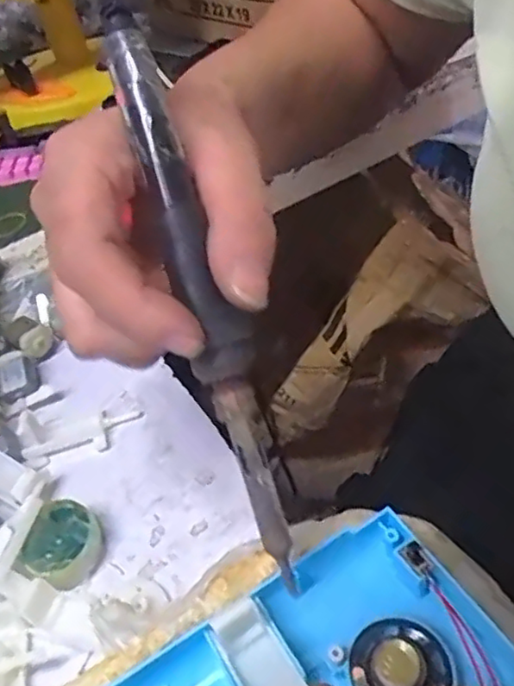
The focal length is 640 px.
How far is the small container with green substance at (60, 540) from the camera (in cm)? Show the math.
Endpoints: (85, 506), (47, 582)
Physical size ≈ 3.6 cm
Size in the image = sqrt((85 - 47)^2 + (582 - 506)^2) = 85 px
Depth = focal length * physical size / size in the image = 640 * 3.6 / 85 = 27.1 cm
